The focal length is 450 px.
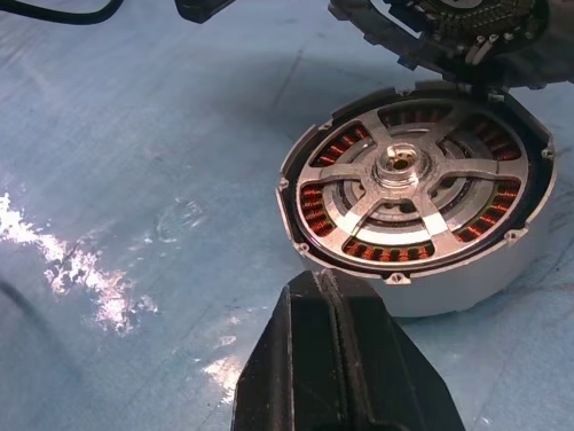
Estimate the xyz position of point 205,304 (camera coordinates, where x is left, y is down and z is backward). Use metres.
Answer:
(0.035, 0.039, -0.194)

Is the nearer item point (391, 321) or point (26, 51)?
point (391, 321)

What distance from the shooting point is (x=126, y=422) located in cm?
16.8

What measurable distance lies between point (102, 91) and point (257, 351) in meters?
0.353

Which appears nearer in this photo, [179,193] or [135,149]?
[179,193]

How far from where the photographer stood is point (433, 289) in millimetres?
139

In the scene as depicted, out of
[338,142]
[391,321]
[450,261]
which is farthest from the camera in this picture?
[338,142]

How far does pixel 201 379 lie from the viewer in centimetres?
17.1

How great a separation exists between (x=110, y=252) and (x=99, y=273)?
13 mm

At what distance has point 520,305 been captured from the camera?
0.154m

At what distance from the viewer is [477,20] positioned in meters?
0.148

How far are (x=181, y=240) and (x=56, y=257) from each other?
80mm

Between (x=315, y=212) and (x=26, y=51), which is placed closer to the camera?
(x=315, y=212)

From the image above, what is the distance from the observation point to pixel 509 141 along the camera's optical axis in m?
0.154

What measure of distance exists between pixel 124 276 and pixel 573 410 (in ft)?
0.617

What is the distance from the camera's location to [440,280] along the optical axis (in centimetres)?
13.6

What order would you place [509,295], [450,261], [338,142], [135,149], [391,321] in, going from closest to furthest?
[391,321] < [450,261] < [509,295] < [338,142] < [135,149]

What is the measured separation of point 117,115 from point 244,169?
0.144 m

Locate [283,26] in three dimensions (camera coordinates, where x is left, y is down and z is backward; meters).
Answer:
(0.003, -0.139, -0.339)

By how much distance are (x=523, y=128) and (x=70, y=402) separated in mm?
202

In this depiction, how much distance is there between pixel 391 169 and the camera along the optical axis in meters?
0.165

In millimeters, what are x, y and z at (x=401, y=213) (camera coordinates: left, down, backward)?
(-38, 0, -154)

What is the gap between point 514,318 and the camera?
5.98 inches
